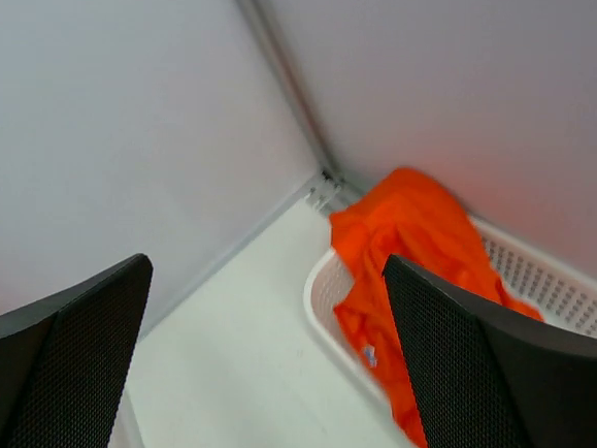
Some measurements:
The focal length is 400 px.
Input: In terms of the image's left and right, which way does the white basket at 563,294 go to reach the orange garment at 407,217? Format: JSON
Output: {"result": "left"}
Input: Tell me whether the orange garment at 407,217 needs to go down or up in the image to reach the white basket at 563,294. Format: JSON
Output: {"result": "down"}
